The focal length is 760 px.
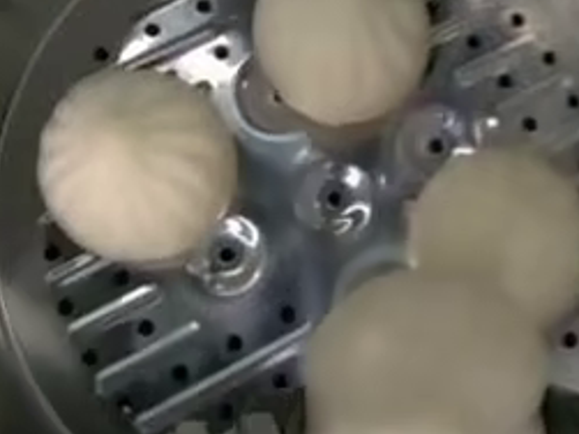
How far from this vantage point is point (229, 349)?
0.322m

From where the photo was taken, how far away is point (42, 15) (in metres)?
0.334

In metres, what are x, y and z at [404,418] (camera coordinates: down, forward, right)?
(0.058, 0.213, 0.033)

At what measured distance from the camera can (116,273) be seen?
331mm

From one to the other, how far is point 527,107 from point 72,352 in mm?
222

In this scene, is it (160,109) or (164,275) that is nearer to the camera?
(160,109)

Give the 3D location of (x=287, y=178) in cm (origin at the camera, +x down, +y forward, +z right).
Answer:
(-1.6, 33.2, 0.0)

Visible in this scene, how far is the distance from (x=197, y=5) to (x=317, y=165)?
91mm

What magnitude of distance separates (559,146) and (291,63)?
0.125 m

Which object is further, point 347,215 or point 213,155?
point 347,215

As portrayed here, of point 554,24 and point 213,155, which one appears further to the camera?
point 554,24

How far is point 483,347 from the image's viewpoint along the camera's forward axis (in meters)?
0.220

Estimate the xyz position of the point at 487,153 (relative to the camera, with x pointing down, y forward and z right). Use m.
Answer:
(-0.026, 0.299, 0.081)

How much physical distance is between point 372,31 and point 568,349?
0.158m

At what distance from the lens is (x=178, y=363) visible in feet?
1.054

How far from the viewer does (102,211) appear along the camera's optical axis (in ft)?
0.935

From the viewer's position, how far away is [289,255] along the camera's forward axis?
1.069 feet

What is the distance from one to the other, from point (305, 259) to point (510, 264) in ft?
0.295

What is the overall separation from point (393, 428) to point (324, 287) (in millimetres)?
114

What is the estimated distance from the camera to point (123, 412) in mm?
318

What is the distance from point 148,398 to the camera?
319mm
